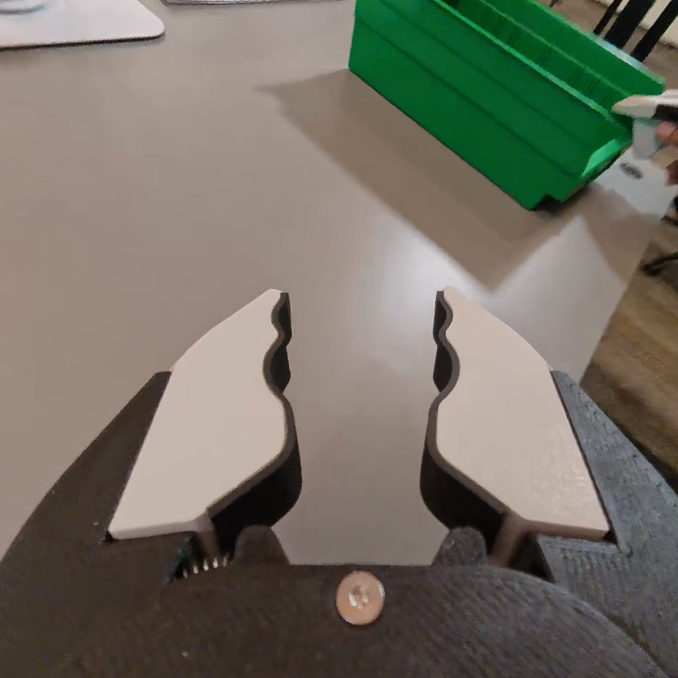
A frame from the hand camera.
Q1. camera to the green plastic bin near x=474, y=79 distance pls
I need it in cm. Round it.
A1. Roughly 35cm from the viewpoint.

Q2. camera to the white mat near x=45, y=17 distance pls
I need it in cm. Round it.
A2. Roughly 34cm from the viewpoint.

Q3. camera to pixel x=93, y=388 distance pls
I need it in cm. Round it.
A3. Roughly 19cm from the viewpoint.

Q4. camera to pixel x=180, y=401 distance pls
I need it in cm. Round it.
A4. Roughly 9cm from the viewpoint.

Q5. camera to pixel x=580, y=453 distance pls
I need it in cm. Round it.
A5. Roughly 7cm from the viewpoint.

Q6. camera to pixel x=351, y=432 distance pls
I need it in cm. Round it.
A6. Roughly 21cm from the viewpoint.

